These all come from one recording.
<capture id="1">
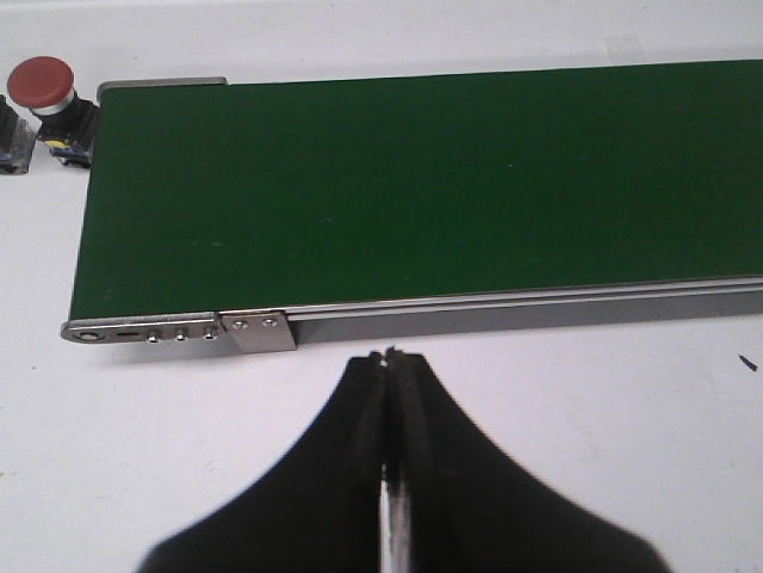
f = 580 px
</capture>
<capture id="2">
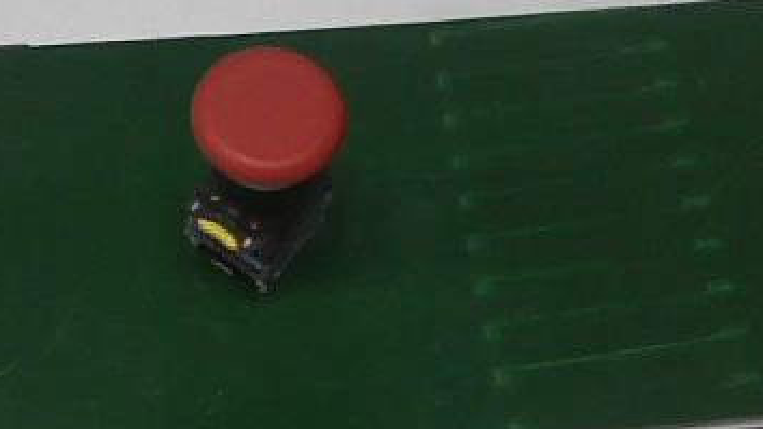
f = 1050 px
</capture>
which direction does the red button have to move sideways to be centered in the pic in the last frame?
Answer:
right
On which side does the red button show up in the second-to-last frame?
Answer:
left
